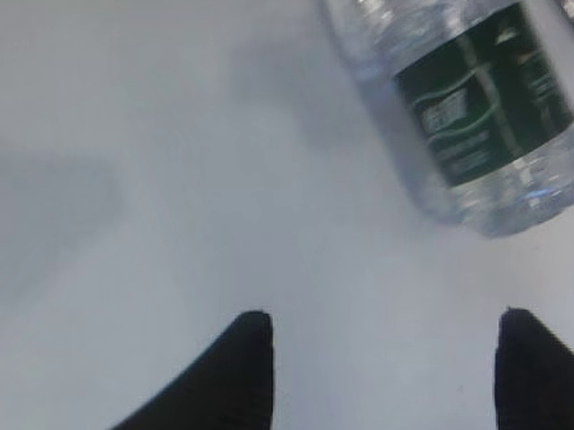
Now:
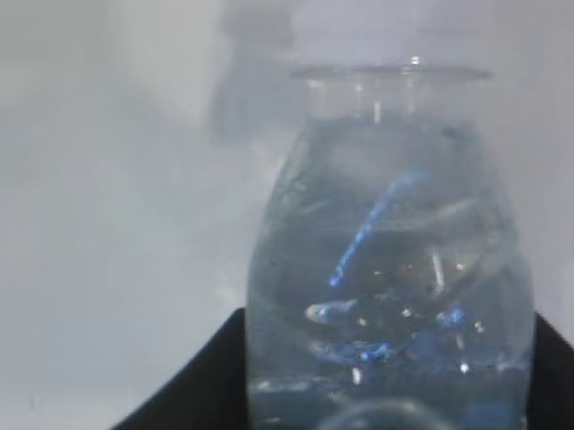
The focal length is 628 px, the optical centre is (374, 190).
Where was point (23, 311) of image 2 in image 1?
[118, 65]
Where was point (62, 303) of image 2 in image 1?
[142, 64]
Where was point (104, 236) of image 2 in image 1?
[174, 30]
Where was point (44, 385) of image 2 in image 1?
[122, 111]
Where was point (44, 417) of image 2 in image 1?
[118, 131]
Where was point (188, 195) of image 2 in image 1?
[226, 16]
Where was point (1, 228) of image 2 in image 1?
[113, 15]
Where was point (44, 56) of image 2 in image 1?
out of view
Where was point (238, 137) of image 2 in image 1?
out of view
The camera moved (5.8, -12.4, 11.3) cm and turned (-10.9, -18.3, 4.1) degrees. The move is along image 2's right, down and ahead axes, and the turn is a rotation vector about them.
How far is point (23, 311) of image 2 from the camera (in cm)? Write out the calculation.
In image 1: (118, 65)
Lens distortion: small
Corrected for the turn = (118, 65) rotated by (10.9, 18.3, -4.1) degrees = (312, -40)
Disparity in y = -40 - 311 = -351 px
Pixels from centre = -40 - 190 = -230 px
Depth = (focal length * move down - pixels from centre * move ahead) / disparity = (628 * (-12.4) - (-230) * 11.3) / (-351) = (-7787.2 - (-2599)) / (-351) = -5188.2 / (-351) = 14.8 cm
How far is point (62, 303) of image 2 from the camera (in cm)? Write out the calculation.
In image 1: (142, 64)
Lens distortion: small
Corrected for the turn = (142, 64) rotated by (10.9, 18.3, -4.1) degrees = (334, -45)
Disparity in y = -45 - 303 = -348 px
Pixels from centre = -45 - 190 = -235 px
Depth = (focal length * move down - pixels from centre * move ahead) / disparity = (628 * (-12.4) - (-235) * 11.3) / (-348) = (-7787.2 - (-2655.5)) / (-348) = -5131.7 / (-348) = 14.7 cm
